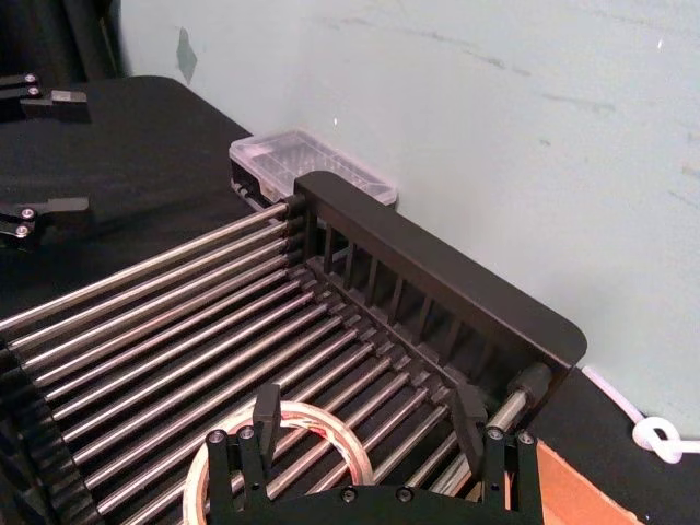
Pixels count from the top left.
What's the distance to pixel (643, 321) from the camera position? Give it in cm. 26.7 centimetres
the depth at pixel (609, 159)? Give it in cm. 24.5 centimetres
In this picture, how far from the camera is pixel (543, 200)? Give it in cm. 28.7 centimetres
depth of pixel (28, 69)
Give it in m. 0.906 metres
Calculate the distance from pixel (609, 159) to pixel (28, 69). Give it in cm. 112.3 centimetres
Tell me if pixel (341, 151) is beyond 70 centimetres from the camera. no
